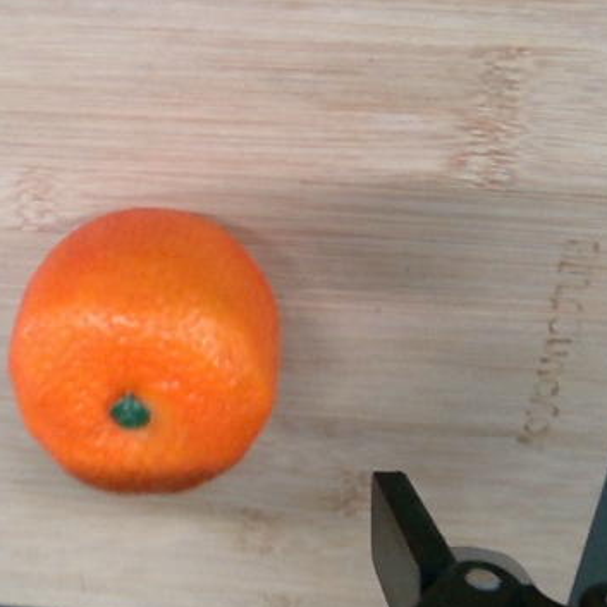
Operator: Would a gripper entering from the right border of the photo reach the orange near 145,348 sooner than one entering from the left border?
1: yes
2: no
Robot: 2
Operator: Pulling the orange near 145,348 toward the side edge of the photo it's farthest from: right or left?
1: right
2: left
Robot: 1
